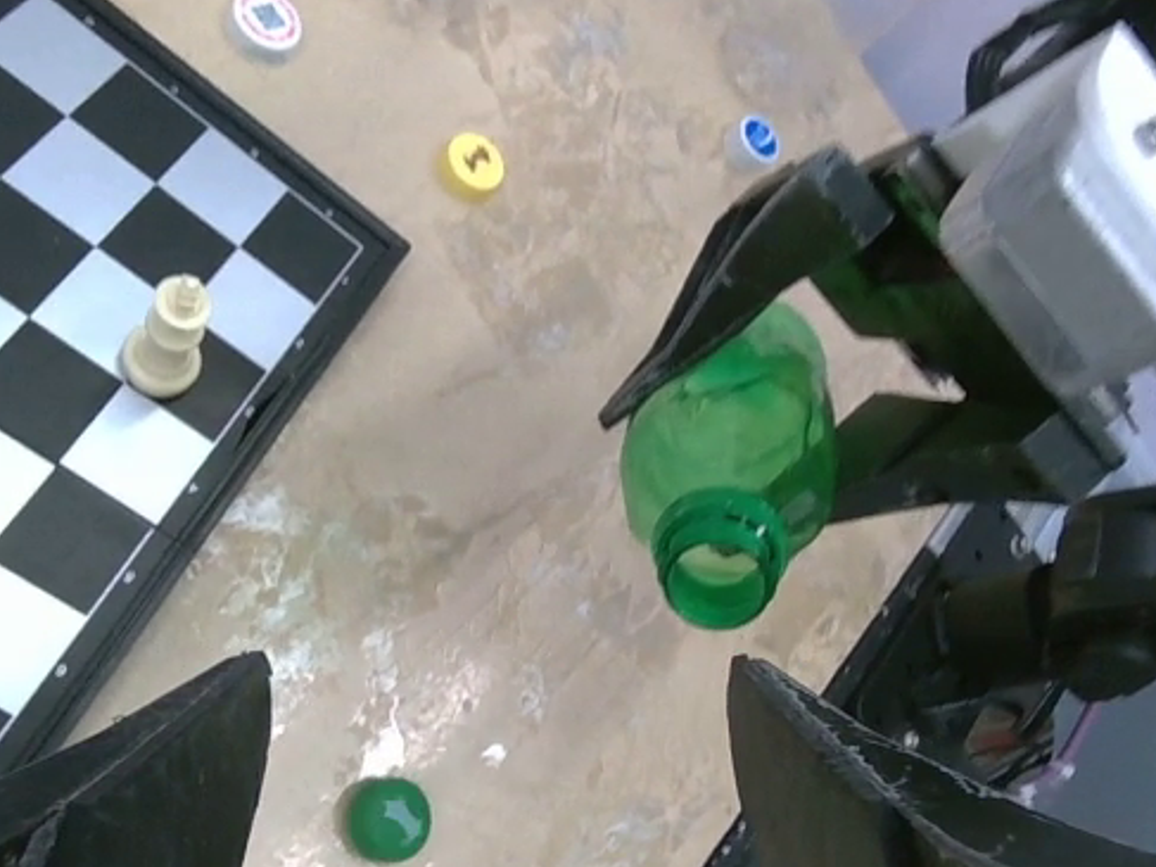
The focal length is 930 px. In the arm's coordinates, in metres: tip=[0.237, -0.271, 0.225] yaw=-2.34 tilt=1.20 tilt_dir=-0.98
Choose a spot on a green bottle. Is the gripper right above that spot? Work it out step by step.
Green bottle: at (729, 454)
Where the gripper would land: (227, 751)
Error right in the picture ≈ 0.080 m
Error up in the picture ≈ 0.064 m
Picture right, in the arm's axes = (cos(yaw), sin(yaw)) = (cos(-2.34), sin(-2.34)) = (-0.696, -0.718)
Picture up, in the arm's axes = (-sin(yaw), cos(yaw)) = (0.718, -0.696)
Move = error right × picture right + error up × picture up = 0.080 × (-0.696, -0.718) + 0.064 × (0.718, -0.696) = (-0.010, -0.102) m
Target = tip + move = (0.237, -0.271) + (-0.010, -0.102) = (0.227, -0.373) m
Length of the move = √((-0.010)² + (-0.102)²) = 0.102 m
Lined up (within 0.02 m)? 0.102 ≥ 0.02, so no
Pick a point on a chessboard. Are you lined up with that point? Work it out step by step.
Chessboard: at (1, 160)
Where the gripper would land: (227, 751)
Error right in the picture ≈ -0.100 m
Error up in the picture ≈ 0.190 m
Picture right, in the arm's axes = (cos(yaw), sin(yaw)) = (cos(-2.34), sin(-2.34)) = (-0.696, -0.718)
Picture up, in the arm's axes = (-sin(yaw), cos(yaw)) = (0.718, -0.696)
Move = error right × picture right + error up × picture up = -0.100 × (-0.696, -0.718) + 0.190 × (0.718, -0.696) = (0.206, -0.060) m
Target = tip + move = (0.237, -0.271) + (0.206, -0.060) = (0.443, -0.331) m
Length of the move = √(0.206² + (-0.060)²) = 0.215 m
Lined up (within 0.02 m)? 0.215 ≥ 0.02, so no
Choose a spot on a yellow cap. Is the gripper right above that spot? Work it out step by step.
Yellow cap: at (471, 160)
Where the gripper would land: (227, 751)
Error right in the picture ≈ 0.079 m
Error up in the picture ≈ 0.267 m
Picture right, in the arm's axes = (cos(yaw), sin(yaw)) = (cos(-2.34), sin(-2.34)) = (-0.696, -0.718)
Picture up, in the arm's axes = (-sin(yaw), cos(yaw)) = (0.718, -0.696)
Move = error right × picture right + error up × picture up = 0.079 × (-0.696, -0.718) + 0.267 × (0.718, -0.696) = (0.137, -0.243) m
Target = tip + move = (0.237, -0.271) + (0.137, -0.243) = (0.374, -0.514) m
Length of the move = √(0.137² + (-0.243)²) = 0.279 m
Lined up (within 0.02 m)? 0.279 ≥ 0.02, so no
